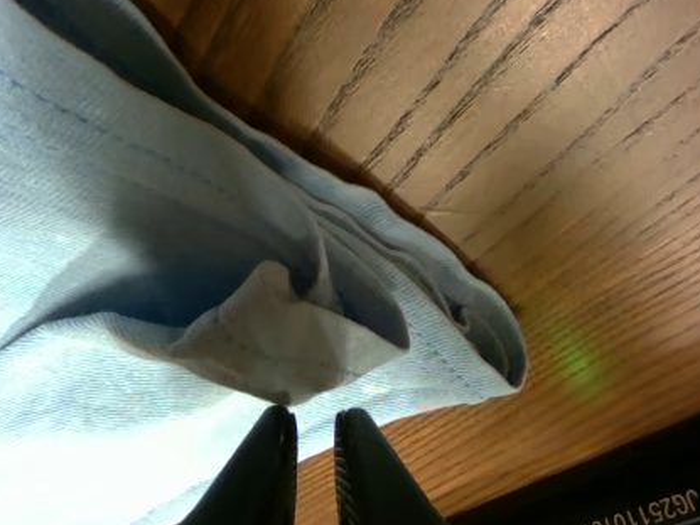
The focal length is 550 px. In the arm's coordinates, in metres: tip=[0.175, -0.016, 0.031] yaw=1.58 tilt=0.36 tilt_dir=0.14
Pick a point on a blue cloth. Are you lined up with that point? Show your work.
Blue cloth: at (73, 262)
Spot straight below the gripper: (308, 322)
Offset right in the image ~ -0.048 m
Offset up in the image ~ 0.008 m
Image right, in the arm's axes = (cos(yaw), sin(yaw)) = (cos(1.58), sin(1.58)) = (-0.009, 1.000)
Image up, in the arm's axes = (-sin(yaw), cos(yaw)) = (-1.000, -0.009)
Move = offset right * image right + offset up * image up = -0.048 * (-0.009, 1.000) + 0.008 * (-1.000, -0.009) = (-0.008, -0.048) m
Target = tip + move = (0.175, -0.016) + (-0.008, -0.048) = (0.167, -0.064) m
Length of the move = sqrt((-0.008)**2 + (-0.048)**2) = 0.049 m
Lined up (within 0.02 m)? 0.049 >= 0.02, so no
